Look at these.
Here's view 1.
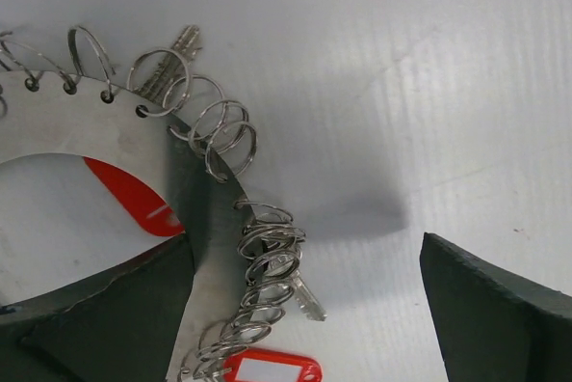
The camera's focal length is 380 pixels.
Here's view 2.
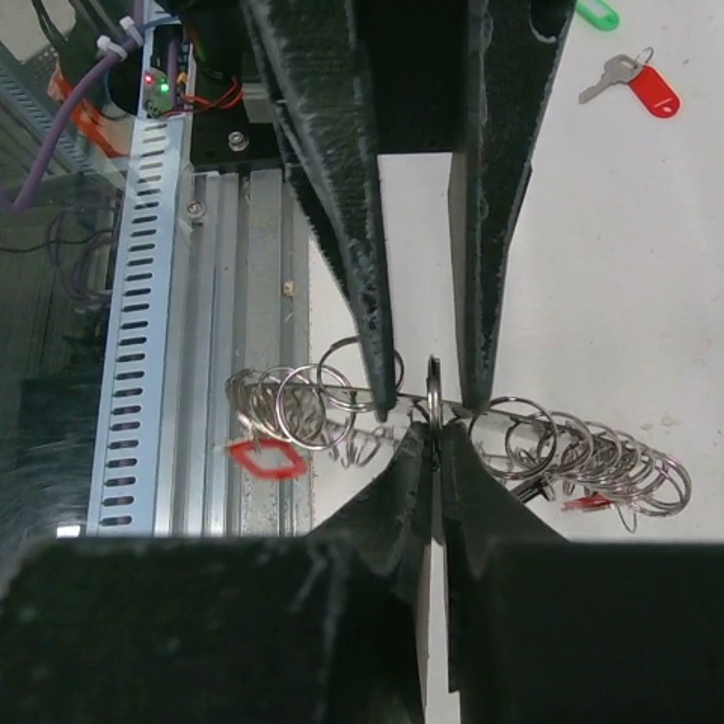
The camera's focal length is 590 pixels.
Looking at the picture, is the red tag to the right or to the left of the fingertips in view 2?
Right
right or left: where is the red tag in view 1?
Left
